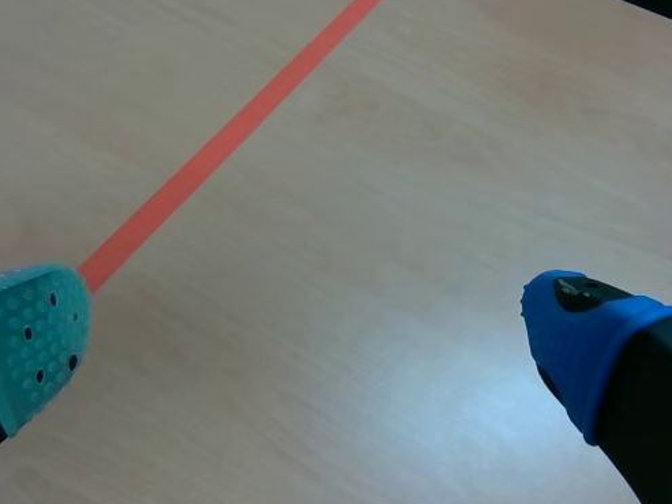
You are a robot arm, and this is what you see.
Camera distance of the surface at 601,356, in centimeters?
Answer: I'd estimate 8.6 cm.
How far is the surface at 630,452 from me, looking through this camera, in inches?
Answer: 3.2 in or so.
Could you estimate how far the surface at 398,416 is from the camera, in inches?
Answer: Around 11.5 in.
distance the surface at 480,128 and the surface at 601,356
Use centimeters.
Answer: Approximately 36.1 cm.
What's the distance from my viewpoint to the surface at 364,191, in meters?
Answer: Around 0.378 m.
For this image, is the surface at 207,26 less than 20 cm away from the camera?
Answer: no
